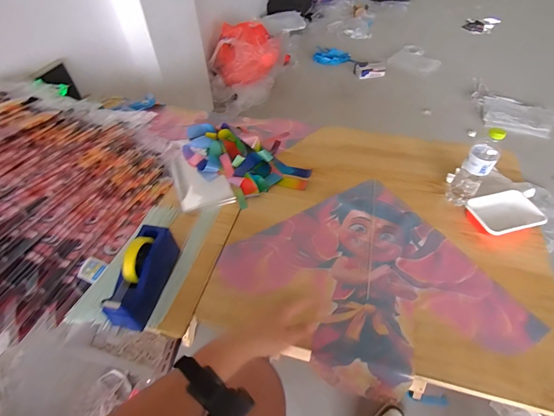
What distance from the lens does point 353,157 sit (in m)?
0.992

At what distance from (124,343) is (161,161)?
1.631ft

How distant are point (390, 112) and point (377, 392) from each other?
182.0 cm

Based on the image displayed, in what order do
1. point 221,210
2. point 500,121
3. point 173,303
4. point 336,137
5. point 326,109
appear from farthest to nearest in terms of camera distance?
point 326,109, point 500,121, point 336,137, point 221,210, point 173,303

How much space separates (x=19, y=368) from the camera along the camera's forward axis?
1023 mm

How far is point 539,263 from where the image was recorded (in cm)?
71.3

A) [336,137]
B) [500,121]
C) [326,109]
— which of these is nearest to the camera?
[336,137]

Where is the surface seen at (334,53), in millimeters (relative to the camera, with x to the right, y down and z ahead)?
(450, -1201, 2440)

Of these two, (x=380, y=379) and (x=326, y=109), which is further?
(x=326, y=109)

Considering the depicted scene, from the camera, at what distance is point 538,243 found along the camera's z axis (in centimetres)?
75.1

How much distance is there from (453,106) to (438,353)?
1832mm

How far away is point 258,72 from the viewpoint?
2017mm

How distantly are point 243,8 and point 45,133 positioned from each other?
2035 mm

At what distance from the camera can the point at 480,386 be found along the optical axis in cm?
56.6

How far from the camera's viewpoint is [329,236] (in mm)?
796

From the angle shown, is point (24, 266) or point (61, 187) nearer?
point (24, 266)

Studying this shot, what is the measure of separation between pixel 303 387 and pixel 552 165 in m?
1.754

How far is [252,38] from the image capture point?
6.304ft

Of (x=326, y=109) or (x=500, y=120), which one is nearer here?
(x=500, y=120)

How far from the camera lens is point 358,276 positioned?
28.40 inches

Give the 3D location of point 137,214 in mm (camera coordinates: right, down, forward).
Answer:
(-368, 16, 828)

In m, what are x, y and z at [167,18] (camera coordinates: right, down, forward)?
(-0.494, -0.859, 1.421)

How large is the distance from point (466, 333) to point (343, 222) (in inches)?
13.91
